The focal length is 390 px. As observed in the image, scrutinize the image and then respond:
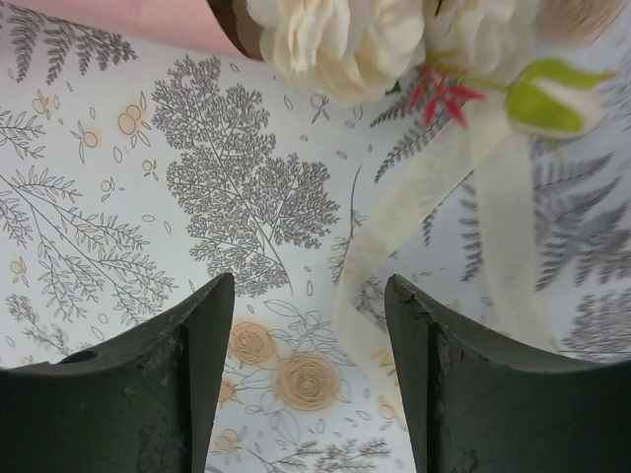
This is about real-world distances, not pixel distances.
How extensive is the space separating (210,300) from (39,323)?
19.2 cm

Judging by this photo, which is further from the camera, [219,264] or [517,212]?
[219,264]

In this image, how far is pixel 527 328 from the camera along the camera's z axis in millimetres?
208

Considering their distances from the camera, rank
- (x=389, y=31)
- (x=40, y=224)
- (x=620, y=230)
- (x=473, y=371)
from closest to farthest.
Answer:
(x=473, y=371)
(x=389, y=31)
(x=620, y=230)
(x=40, y=224)

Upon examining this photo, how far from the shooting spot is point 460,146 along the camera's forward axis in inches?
7.59

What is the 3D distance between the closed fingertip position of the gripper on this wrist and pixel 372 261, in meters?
0.070

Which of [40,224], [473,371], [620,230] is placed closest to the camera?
[473,371]

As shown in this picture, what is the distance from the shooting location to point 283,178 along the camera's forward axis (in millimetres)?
206

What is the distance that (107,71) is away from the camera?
0.671 ft

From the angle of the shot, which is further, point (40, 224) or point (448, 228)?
point (40, 224)

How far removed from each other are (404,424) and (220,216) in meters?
0.163

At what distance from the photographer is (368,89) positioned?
0.417 ft

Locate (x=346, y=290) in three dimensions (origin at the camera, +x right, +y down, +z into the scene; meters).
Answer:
(0.018, 0.029, 0.215)

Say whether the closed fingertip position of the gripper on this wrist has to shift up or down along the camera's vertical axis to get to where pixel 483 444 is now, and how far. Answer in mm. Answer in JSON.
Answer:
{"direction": "down", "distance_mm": 20}

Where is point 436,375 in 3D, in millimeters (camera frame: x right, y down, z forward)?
(30, 34, 94)

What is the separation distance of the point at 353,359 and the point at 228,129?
0.479 ft

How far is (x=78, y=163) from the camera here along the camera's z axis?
217 millimetres

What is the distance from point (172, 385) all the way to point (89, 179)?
0.176 meters

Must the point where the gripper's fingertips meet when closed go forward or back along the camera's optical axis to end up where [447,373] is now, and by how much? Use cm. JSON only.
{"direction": "back", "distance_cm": 6.3}

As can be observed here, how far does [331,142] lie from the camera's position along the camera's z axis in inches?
7.85

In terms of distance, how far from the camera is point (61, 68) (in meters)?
0.207

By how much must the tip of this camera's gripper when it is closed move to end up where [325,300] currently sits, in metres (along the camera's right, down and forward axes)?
(0.009, 0.017, 0.069)

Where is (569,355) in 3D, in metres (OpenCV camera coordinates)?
(0.140, 0.064, 0.209)

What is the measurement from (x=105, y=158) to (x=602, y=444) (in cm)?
23.8

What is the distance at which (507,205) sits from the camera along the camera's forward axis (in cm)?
19.6

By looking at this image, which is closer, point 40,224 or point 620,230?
point 620,230

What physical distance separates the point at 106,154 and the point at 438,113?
7.07 inches
